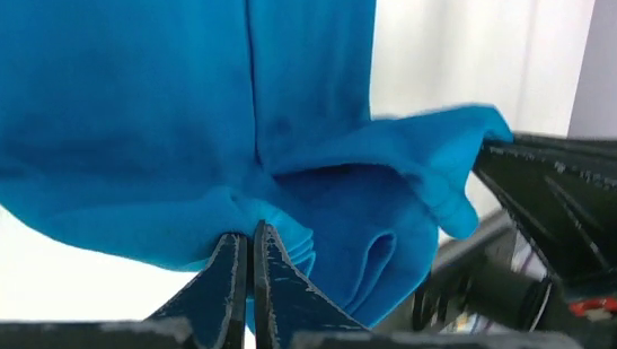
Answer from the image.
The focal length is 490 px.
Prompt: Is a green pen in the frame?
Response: No

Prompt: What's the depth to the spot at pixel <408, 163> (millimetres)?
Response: 205

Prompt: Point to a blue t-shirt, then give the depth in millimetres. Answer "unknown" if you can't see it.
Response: <144, 72>, 205 millimeters

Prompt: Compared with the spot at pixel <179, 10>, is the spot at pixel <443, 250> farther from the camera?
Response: Yes

